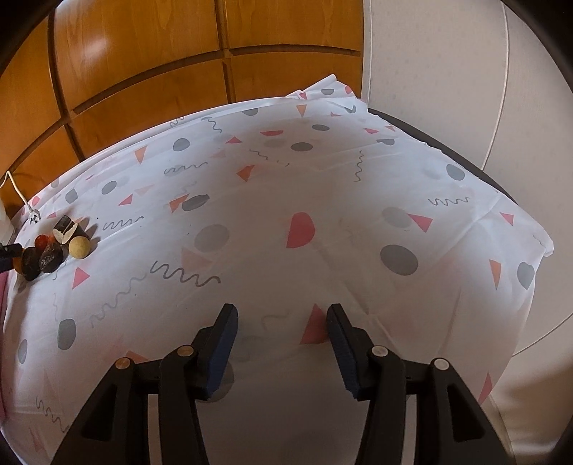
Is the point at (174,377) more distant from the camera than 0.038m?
yes
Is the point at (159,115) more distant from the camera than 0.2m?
yes
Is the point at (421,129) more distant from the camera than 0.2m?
yes
